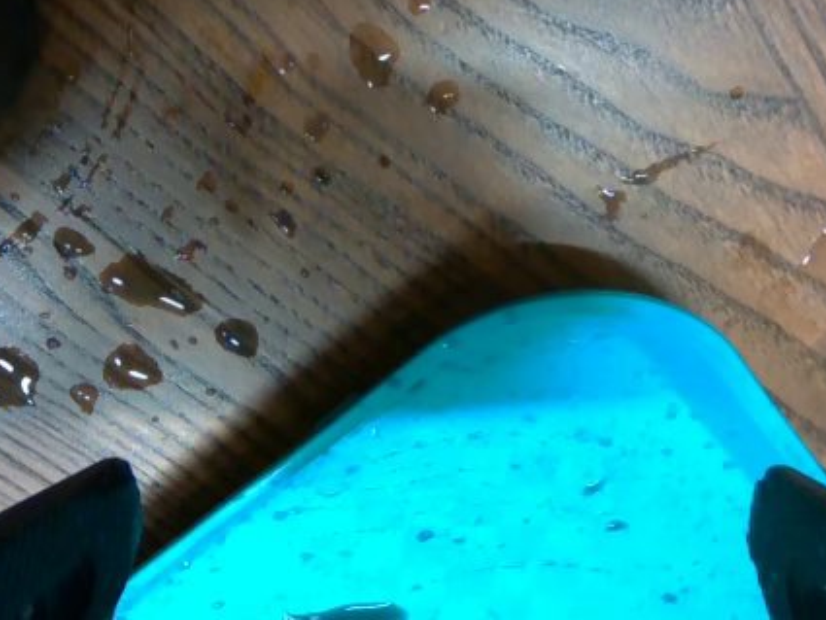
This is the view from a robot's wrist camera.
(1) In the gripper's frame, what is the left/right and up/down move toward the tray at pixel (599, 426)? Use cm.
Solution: 3.9 centimeters to the right, 3.0 centimeters down
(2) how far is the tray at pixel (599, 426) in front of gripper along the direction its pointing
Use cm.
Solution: 5.1 centimeters
